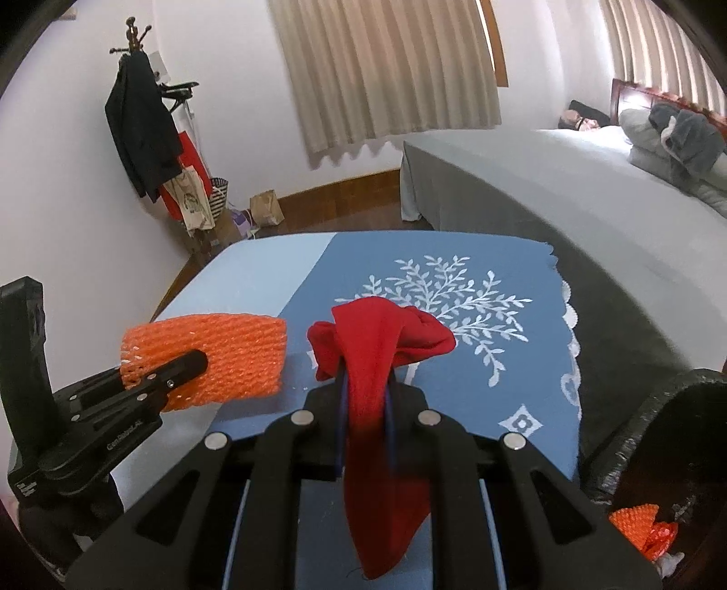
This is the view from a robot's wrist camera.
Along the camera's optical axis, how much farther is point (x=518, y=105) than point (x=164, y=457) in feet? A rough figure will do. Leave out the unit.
5

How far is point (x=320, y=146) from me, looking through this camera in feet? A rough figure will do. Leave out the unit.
6

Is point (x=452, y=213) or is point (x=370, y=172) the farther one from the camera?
point (x=370, y=172)

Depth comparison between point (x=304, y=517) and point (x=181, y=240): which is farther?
point (x=181, y=240)

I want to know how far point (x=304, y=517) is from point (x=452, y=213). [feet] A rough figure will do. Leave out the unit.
4

